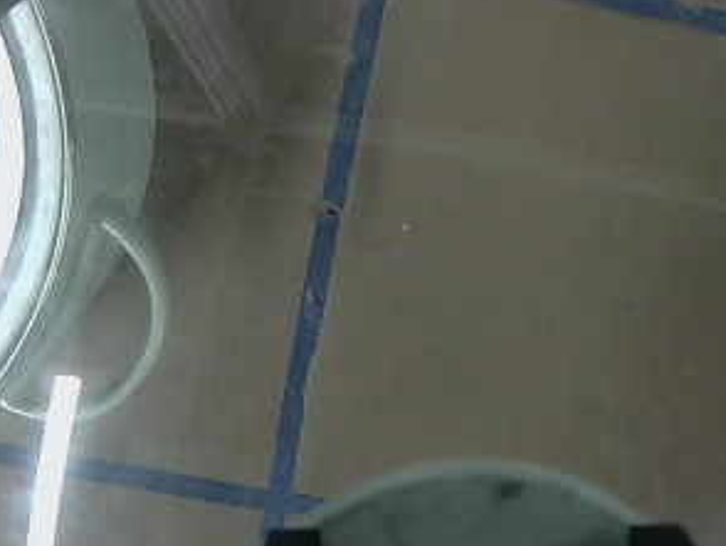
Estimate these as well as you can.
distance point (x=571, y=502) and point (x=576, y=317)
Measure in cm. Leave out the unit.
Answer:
34.8
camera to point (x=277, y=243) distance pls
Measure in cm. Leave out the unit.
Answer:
49.1
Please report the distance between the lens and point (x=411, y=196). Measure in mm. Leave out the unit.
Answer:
482
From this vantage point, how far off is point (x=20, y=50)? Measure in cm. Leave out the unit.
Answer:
33.0
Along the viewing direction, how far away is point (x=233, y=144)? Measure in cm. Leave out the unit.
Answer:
44.4
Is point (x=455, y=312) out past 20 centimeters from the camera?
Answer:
yes
